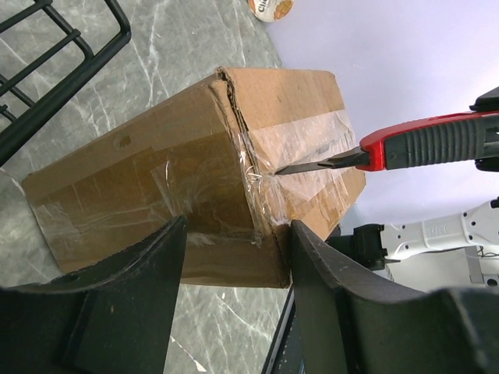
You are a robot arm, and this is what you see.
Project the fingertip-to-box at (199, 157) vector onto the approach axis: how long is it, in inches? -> 0.5 inches
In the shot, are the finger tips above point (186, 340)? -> yes
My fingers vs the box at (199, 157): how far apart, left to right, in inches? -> 0.6 inches left
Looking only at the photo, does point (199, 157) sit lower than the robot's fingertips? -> no
